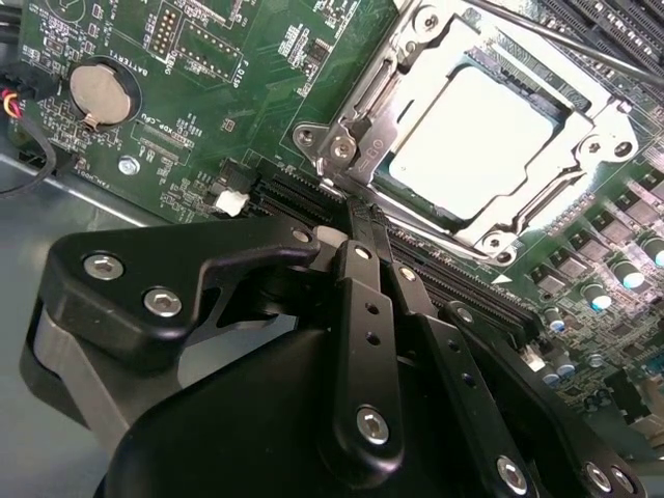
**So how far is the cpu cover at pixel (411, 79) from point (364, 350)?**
roughly 8.8 centimetres

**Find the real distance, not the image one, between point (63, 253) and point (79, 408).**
Somewhere around 2.6 centimetres.

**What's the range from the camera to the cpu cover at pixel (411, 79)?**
Looks like 12.6 centimetres.

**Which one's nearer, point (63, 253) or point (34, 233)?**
It looks like point (63, 253) is nearer.

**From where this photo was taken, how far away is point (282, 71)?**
Looks like 13.3 centimetres.

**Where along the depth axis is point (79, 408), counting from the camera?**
About 6.8 centimetres.

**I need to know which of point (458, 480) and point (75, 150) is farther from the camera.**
The farther one is point (75, 150).

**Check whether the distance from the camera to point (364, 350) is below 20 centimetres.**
Yes

